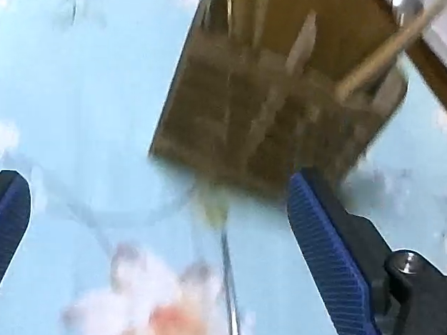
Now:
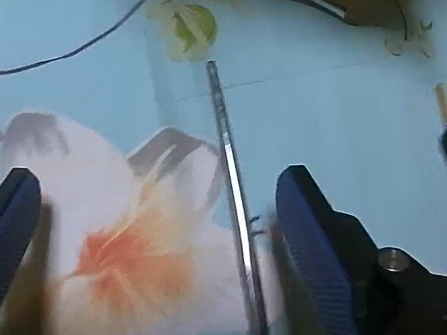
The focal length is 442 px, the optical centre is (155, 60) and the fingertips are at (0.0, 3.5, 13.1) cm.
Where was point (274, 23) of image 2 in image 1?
[259, 216]
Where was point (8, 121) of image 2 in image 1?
[115, 246]
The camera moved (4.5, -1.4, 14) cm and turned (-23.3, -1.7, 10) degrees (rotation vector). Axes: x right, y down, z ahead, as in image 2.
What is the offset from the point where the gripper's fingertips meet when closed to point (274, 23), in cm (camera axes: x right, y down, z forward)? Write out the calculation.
Same point in image 1: (259, 216)
Lens distortion: too large to triangulate
Depth by eye ~ 18.3 cm
Right of the camera ~ 5.1 cm
Down from the camera ~ -1.6 cm
Offset = (right, down, depth) - fingertips = (5.1, -1.6, 18.3) - (0.0, 3.5, 13.1) = (5.1, -5.1, 5.2) cm
Would closing now pinch that exact spot? no
